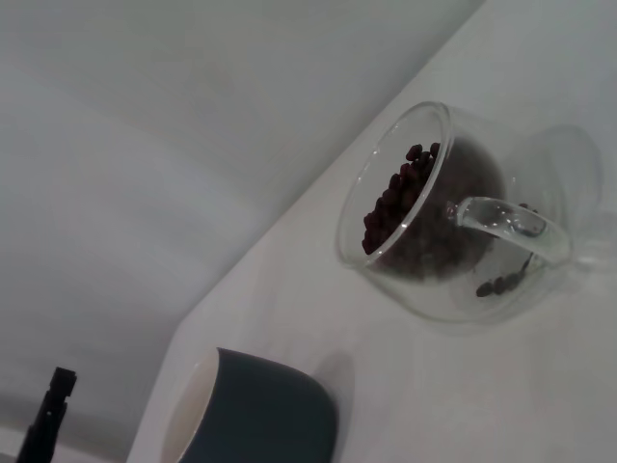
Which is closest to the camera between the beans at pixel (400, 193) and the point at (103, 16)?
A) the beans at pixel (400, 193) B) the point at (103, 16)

A

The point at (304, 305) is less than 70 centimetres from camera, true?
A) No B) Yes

B

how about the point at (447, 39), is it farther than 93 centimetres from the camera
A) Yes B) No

B

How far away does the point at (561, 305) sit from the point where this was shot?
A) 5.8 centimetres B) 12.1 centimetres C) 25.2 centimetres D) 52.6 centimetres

C

